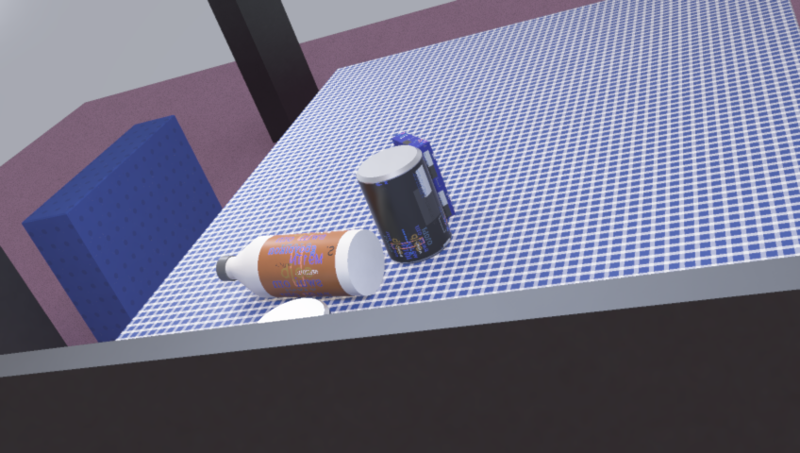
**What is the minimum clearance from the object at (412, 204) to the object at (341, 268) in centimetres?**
0.9 centimeters

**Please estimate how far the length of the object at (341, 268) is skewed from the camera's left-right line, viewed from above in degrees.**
26 deg

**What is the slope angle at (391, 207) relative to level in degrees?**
90 deg

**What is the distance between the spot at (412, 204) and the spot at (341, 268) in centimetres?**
10.0 centimeters

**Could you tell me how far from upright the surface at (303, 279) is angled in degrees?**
8 deg

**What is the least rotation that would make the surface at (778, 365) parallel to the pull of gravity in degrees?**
0 deg

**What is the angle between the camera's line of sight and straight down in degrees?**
63 deg

